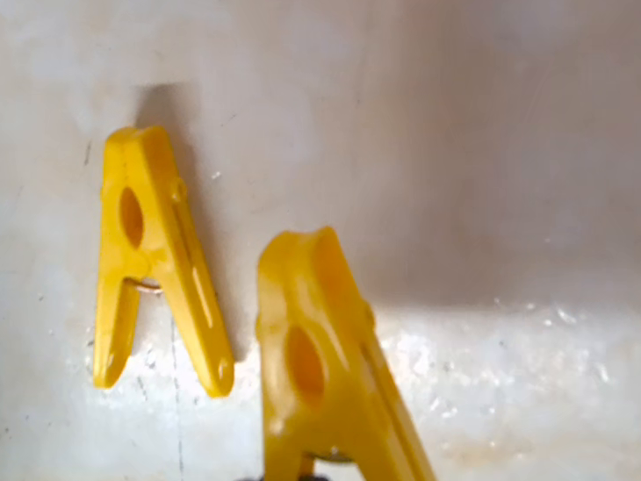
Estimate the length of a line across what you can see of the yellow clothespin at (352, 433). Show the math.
Actual size ≈ 2.2 cm
Edge pixels: (265, 468), (409, 412)
Apparent size = √((409 − 265)² + (468 − 412)²) = 155 px
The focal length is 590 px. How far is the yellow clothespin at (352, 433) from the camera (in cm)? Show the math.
Distance from the camera = focal length × actual size ÷ apparent size = 590 × 2.2 ÷ 155 = 8.4 cm
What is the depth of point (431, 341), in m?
0.12
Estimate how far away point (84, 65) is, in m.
0.12
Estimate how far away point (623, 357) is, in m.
0.12
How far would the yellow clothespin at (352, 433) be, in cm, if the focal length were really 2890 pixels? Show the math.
Distance from the camera = focal length × actual size ÷ apparent size = 2890 × 2.2 ÷ 155 = 41.0 cm
